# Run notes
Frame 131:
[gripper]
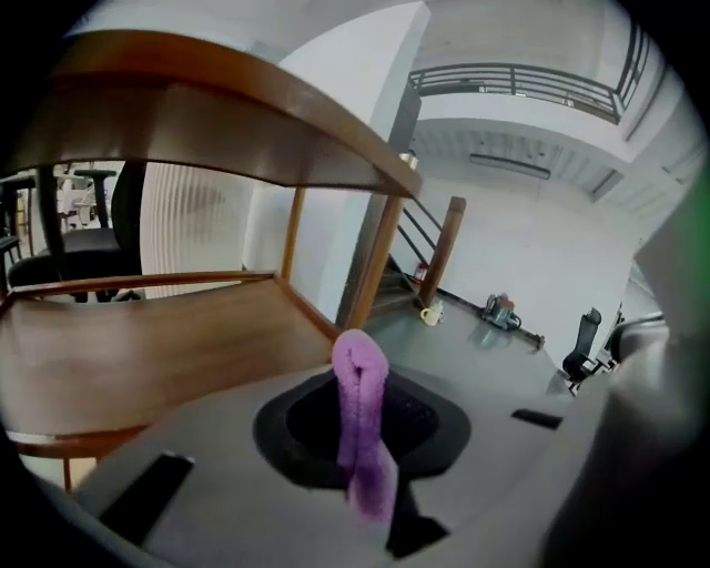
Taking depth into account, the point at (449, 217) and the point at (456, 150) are 1.53 m apart.
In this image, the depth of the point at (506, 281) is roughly 1.70 m.
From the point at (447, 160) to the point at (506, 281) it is 1.90 m.
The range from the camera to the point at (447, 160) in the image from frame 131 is 1.95 m.
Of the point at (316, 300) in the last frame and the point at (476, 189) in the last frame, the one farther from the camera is the point at (476, 189) in the last frame.
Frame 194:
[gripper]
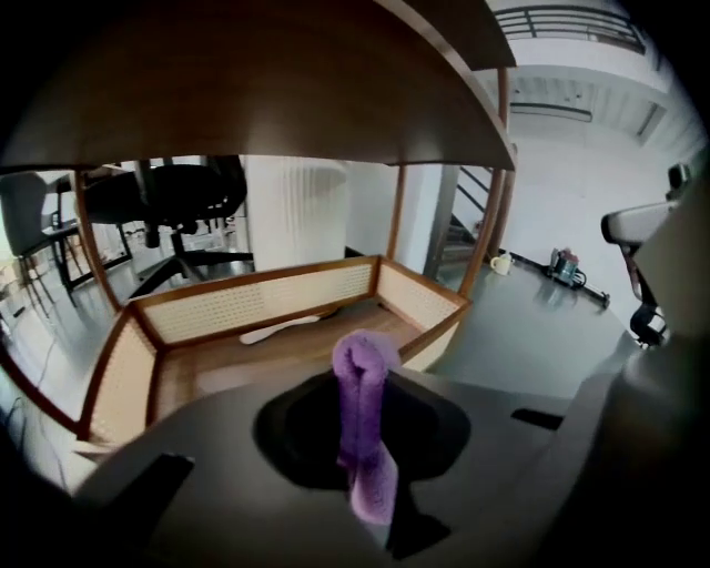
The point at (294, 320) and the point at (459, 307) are 0.33 m apart.
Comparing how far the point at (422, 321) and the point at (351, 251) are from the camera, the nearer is the point at (422, 321).
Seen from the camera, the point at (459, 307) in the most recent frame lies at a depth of 0.27 m.
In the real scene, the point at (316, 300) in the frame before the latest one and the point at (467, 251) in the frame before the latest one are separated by 2.24 m, point to point.
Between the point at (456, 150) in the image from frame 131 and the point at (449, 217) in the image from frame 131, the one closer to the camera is the point at (449, 217) in the image from frame 131.
